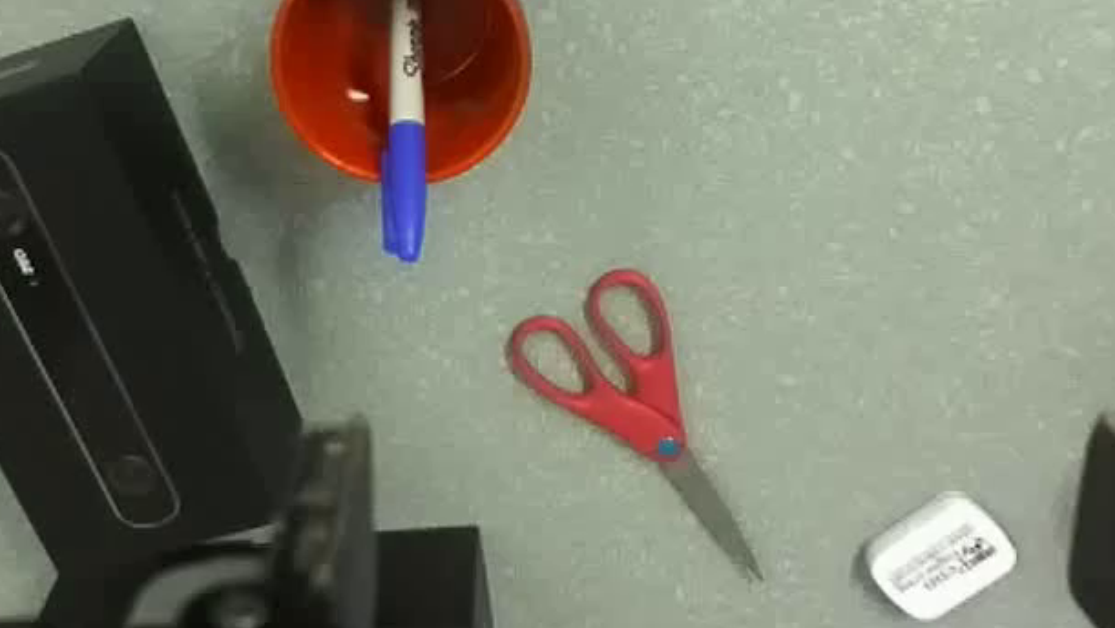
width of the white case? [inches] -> 2.5
